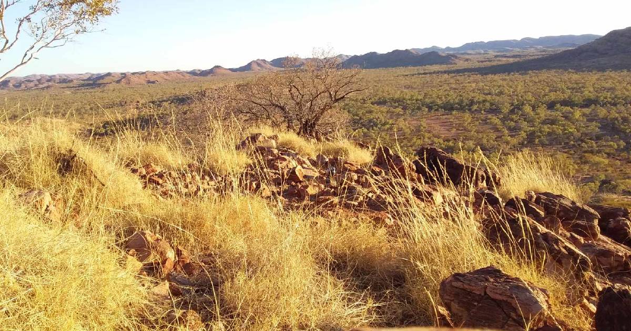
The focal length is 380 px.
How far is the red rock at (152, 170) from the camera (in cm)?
481.2
